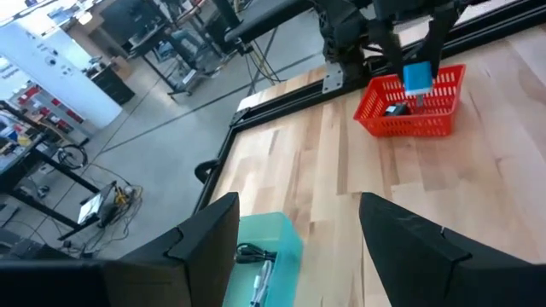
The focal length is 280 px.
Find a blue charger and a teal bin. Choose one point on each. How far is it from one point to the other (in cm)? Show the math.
Blue charger: pixel (419, 77), depth: about 36.9 cm
Teal bin: pixel (266, 252), depth: about 44.6 cm
Gap across the image: about 33.5 cm
Depth gap = 44.6 - 36.9 = 7.7 cm
Straight-line distance = sqrt(gap across the image^2 + depth gap^2) = sqrt(33.5^2 + 7.7^2) = 34.4 cm
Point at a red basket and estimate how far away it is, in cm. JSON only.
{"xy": [409, 107], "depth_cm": 48.6}
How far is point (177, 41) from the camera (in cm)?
359.0
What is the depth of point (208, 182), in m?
0.668
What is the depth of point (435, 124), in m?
0.422
